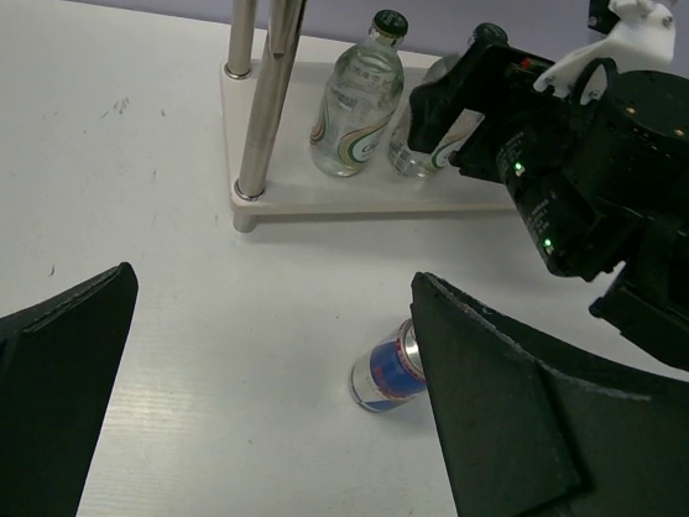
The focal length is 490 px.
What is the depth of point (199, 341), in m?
0.45
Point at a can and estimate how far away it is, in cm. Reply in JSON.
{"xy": [387, 377], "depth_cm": 37.0}
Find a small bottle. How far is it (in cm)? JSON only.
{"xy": [360, 102], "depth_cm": 40.2}
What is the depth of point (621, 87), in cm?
24.7
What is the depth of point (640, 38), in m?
0.28
